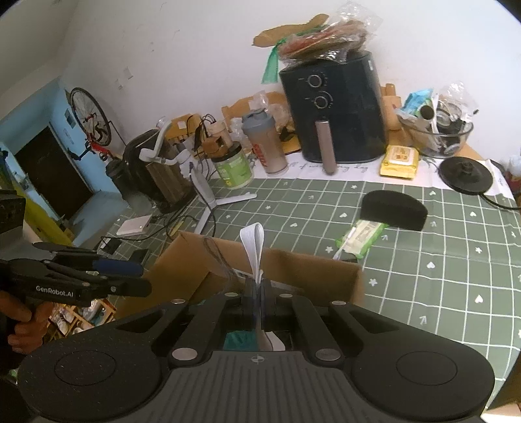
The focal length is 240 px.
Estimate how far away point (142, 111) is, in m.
1.50
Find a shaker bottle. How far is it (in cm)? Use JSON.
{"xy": [259, 129], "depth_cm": 59.6}
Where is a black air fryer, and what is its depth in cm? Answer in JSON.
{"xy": [330, 93], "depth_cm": 48.7}
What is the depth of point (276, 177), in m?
0.69
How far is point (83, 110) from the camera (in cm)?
166.0
